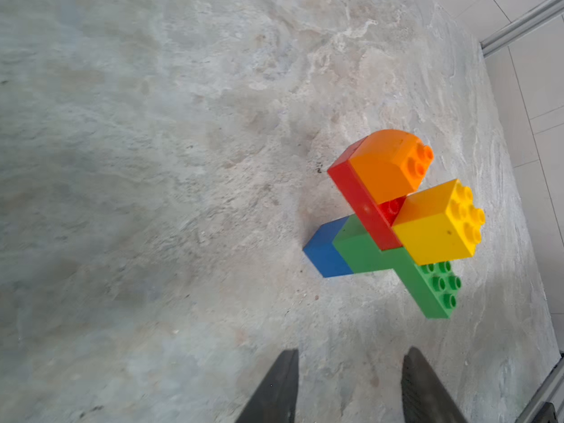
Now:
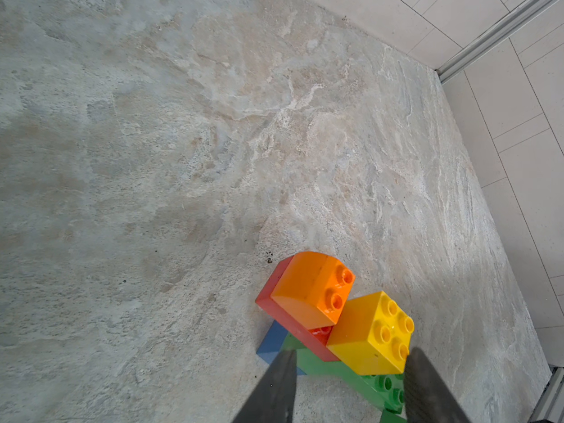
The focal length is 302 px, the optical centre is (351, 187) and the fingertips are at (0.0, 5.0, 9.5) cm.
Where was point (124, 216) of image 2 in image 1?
[193, 86]
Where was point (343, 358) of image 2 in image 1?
[406, 243]
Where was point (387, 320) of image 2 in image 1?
[462, 203]
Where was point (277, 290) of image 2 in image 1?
[356, 156]
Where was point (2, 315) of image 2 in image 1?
[85, 142]
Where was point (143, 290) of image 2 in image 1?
[208, 160]
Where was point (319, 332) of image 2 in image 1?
[388, 210]
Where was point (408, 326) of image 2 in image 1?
[481, 215]
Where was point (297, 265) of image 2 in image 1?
[375, 138]
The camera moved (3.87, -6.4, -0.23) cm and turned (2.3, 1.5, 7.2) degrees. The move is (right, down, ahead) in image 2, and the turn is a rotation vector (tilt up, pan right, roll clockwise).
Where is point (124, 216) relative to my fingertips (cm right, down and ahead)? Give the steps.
Match in image 1: (193, 86)
Lens distortion: small, but non-square pixels can throw off triangulation
Depth by eye: about 22.0 cm
Right of the camera: about -16.5 cm
Down from the camera: about 1.9 cm
Offset = (right, down, depth) - fingertips = (-16.5, 1.9, 22.0) - (0.0, 5.0, 9.5) = (-16.5, -3.1, 12.5) cm
Would closing now pinch that exact spot? no
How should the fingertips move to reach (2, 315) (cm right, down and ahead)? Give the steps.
Match in image 1: (85, 142)
Lens distortion: small, but non-square pixels can throw off triangulation
Depth by eye: about 16.6 cm
Right of the camera: about -19.3 cm
Down from the camera: about 6.6 cm
Offset = (right, down, depth) - fingertips = (-19.3, 6.6, 16.6) - (0.0, 5.0, 9.5) = (-19.3, 1.6, 7.1) cm
Would closing now pinch that exact spot? no
